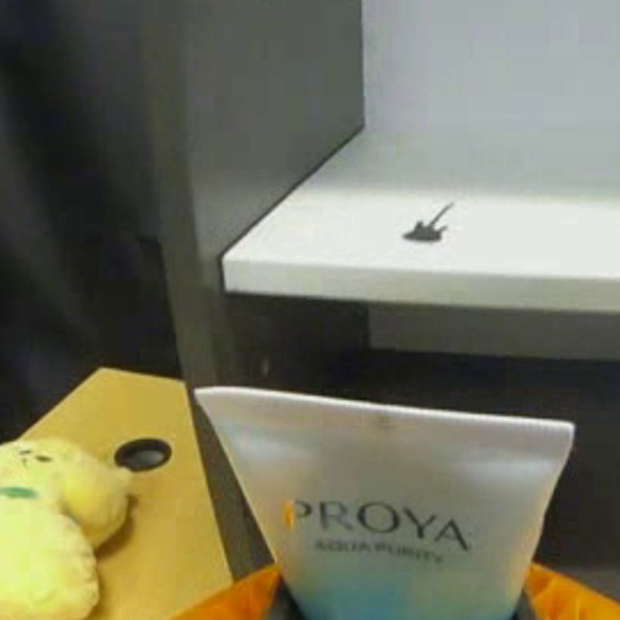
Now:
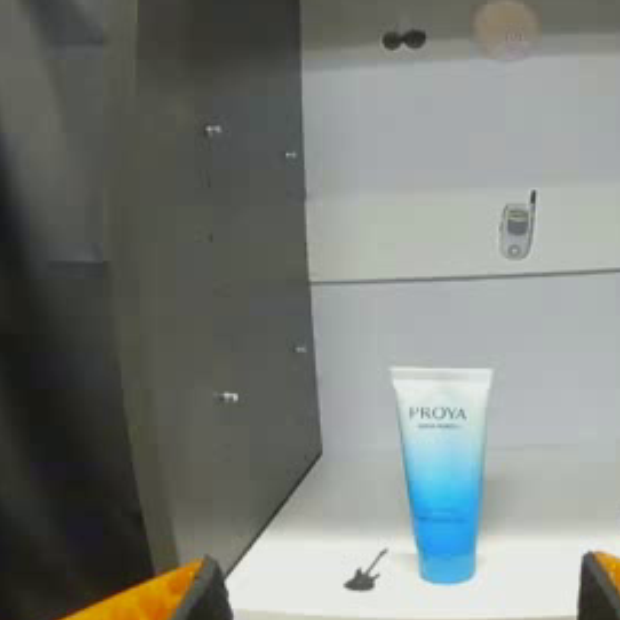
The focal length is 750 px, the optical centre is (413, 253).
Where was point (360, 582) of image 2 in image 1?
[422, 234]
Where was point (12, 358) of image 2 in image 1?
[22, 79]
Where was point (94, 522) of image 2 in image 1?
[104, 254]
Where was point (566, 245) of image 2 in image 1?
out of view
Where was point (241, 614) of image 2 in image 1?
[263, 276]
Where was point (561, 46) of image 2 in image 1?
out of view
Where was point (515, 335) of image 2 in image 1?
out of view
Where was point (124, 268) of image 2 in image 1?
out of view
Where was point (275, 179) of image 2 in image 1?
out of view
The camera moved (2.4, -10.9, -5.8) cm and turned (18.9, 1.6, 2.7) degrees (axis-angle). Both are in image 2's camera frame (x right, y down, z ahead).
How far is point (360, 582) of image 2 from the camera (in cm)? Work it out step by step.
In image 1: (422, 234)
Lens distortion: too large to triangulate
Depth ~ 35.8 cm
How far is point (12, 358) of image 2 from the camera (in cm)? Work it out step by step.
In image 1: (22, 79)
Lens distortion: too large to triangulate
Depth ~ 89.3 cm
